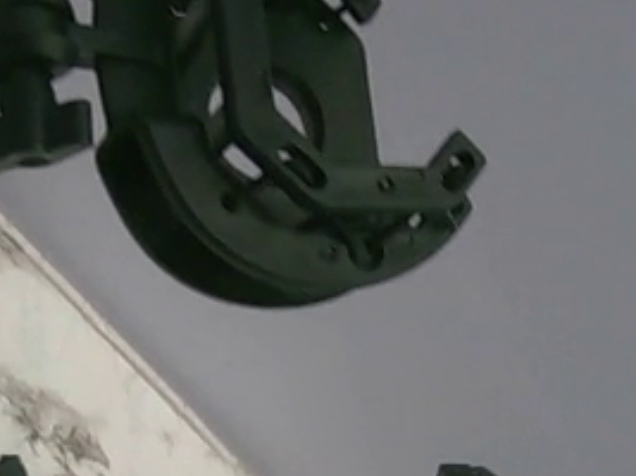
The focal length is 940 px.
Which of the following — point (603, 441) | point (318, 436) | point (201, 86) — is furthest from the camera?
point (318, 436)

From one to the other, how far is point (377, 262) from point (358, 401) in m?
0.436

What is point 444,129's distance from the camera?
0.457 metres

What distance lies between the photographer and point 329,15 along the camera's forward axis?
0.231 m

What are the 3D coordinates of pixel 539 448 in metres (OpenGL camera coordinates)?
(0.153, -0.146, -0.638)

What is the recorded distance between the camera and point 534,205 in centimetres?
48.1

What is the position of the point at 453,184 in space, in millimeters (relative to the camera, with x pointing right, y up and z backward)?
(29, 11, -207)

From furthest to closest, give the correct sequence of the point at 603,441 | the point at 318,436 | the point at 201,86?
the point at 318,436 > the point at 603,441 > the point at 201,86

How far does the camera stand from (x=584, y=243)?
1.622 feet

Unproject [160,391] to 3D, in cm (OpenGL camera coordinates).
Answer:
(-11.0, -10.7, -64.1)

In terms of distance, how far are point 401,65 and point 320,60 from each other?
214mm

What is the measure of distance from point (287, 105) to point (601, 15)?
225 mm

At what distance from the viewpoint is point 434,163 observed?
0.666 feet

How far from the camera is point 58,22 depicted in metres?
0.187

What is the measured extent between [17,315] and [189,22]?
38.2 cm

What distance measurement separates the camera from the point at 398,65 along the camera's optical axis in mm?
436

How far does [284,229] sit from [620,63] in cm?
26.6

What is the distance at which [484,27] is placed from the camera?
0.414 metres

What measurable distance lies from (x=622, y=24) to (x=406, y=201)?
24.2 centimetres

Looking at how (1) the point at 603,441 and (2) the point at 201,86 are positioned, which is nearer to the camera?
(2) the point at 201,86

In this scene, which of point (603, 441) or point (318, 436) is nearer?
point (603, 441)

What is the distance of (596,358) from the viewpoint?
55.8cm
